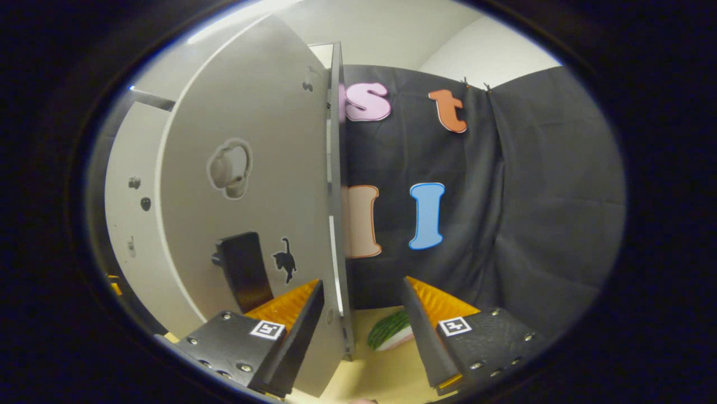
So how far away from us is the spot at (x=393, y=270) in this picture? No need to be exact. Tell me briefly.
Depth: 70 centimetres.
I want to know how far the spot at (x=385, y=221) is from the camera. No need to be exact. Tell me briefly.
Maybe 68 centimetres.
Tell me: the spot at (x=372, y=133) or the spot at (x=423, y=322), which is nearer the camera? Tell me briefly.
the spot at (x=423, y=322)
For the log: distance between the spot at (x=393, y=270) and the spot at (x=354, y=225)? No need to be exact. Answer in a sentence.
I get 28 centimetres.
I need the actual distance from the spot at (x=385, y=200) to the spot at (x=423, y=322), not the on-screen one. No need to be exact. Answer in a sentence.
I'd say 60 centimetres.
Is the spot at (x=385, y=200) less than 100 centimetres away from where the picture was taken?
Yes
